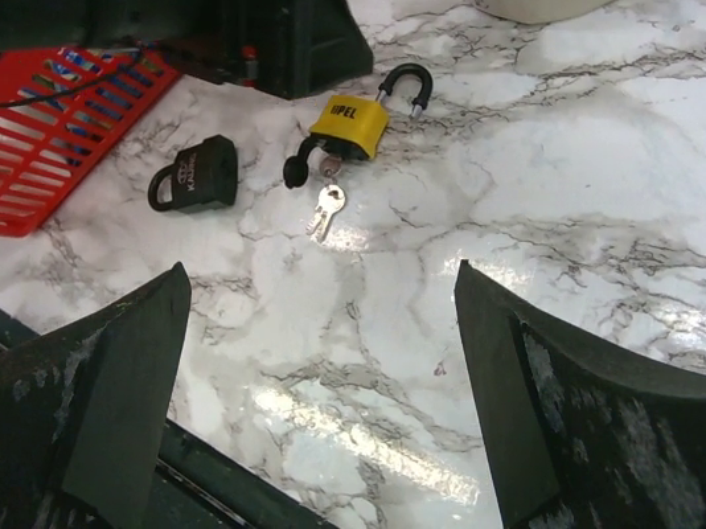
Question: Suppose the arm on whichever side of the frame is closer handles the black padlock near [204, 171]. Is that the right-side arm?
Answer: no

Question: Would 'it's to the left of the key near [331, 199]' be a correct hint for locating the black padlock near [204, 171] in this photo?
Answer: yes

